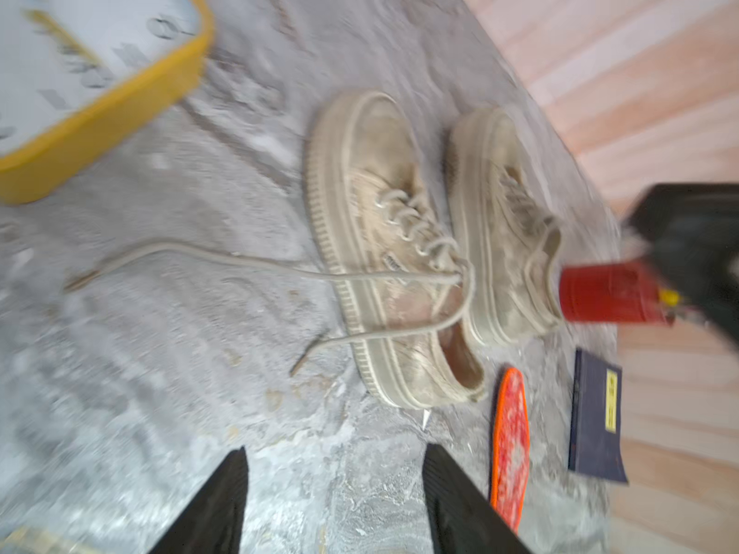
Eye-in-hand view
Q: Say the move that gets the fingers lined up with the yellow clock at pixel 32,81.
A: 5.4 in left and 4.0 in up to line up with the yellow clock at pixel 32,81.
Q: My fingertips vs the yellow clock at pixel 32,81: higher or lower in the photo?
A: The fingertips are lower in the photo.
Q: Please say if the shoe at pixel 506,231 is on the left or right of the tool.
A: Hmm, right.
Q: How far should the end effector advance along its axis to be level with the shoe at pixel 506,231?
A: 9.2 in.
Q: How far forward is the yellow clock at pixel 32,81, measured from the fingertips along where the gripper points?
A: That'd be 4.0 in.
